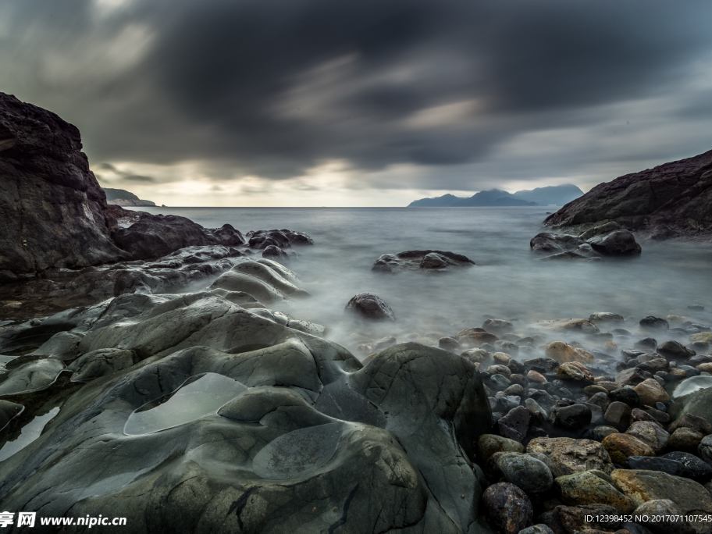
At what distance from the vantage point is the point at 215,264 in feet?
38.3

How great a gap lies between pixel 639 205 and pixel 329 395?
1066 inches

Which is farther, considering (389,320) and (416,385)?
(389,320)

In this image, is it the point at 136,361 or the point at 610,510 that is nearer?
the point at 610,510

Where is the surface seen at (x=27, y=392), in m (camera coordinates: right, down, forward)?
(-3.25, 1.25, 3.29)

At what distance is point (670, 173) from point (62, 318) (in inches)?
1216

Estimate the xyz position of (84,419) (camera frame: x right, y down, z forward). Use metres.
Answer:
(-2.12, 1.20, 2.59)

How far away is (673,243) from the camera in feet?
57.9

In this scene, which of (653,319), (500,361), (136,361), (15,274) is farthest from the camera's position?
(15,274)

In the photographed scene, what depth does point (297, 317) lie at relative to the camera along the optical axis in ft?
24.9

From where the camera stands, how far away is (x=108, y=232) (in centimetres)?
1313

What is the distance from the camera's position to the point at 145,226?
14.2 metres

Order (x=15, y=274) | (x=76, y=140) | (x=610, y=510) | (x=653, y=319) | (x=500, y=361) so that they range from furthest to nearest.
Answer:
(x=76, y=140) > (x=15, y=274) > (x=653, y=319) > (x=500, y=361) > (x=610, y=510)

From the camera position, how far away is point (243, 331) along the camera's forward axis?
4119mm

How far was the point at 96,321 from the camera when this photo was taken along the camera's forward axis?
5539 mm

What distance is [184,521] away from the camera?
1674mm

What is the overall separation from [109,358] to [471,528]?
3.87 metres

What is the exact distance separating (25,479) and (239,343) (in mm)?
1997

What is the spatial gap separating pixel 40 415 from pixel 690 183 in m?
29.6

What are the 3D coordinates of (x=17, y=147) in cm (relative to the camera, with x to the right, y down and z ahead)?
(-1037, -367, 1021)

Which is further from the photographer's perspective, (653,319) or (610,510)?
(653,319)

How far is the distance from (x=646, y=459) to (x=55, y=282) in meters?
12.2

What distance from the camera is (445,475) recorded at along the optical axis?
2438 mm
